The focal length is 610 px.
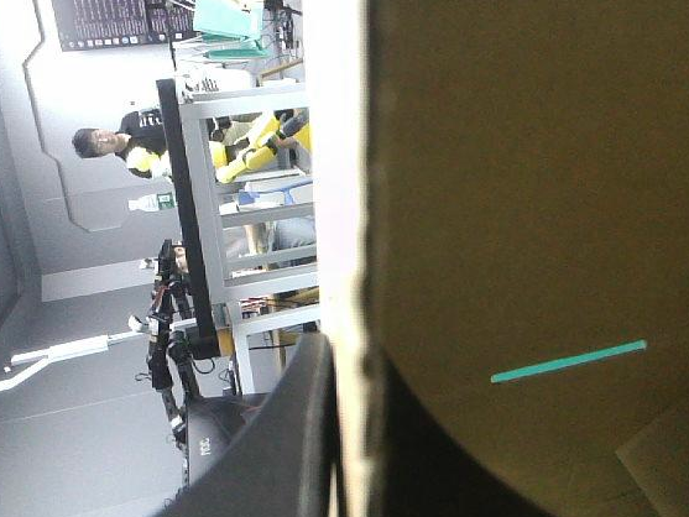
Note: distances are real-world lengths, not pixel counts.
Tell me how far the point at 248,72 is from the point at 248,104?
10.516 feet

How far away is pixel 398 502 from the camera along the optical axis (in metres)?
0.067

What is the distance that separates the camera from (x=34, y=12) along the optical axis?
14.357 feet

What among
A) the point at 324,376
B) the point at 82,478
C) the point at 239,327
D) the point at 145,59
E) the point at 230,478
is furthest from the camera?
the point at 145,59

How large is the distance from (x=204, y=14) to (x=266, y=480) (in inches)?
114.77

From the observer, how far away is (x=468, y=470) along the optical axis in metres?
0.074

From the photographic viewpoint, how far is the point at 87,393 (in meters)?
3.978

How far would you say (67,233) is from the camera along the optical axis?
5.125 metres

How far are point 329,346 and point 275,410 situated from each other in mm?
24

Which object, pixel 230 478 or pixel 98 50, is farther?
pixel 98 50

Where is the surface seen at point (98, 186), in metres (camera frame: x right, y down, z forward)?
(-2.023, -0.597, 4.996)

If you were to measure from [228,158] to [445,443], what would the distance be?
360.8 cm

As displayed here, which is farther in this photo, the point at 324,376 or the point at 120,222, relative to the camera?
the point at 120,222

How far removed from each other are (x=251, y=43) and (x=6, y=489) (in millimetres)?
2695

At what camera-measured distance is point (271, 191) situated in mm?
4427

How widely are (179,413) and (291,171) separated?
105.40 inches

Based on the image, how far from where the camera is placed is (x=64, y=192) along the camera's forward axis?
4954 millimetres

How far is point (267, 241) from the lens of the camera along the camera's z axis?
13.368 feet

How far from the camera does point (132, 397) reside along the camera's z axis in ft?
12.814

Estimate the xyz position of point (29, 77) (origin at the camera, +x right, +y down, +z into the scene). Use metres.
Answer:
(-2.385, -1.374, 4.554)

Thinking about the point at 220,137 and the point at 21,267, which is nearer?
the point at 220,137

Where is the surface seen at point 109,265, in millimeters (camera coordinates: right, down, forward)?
(-2018, 56, 5264)

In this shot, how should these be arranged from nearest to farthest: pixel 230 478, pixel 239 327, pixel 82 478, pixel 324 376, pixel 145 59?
1. pixel 230 478
2. pixel 324 376
3. pixel 239 327
4. pixel 82 478
5. pixel 145 59
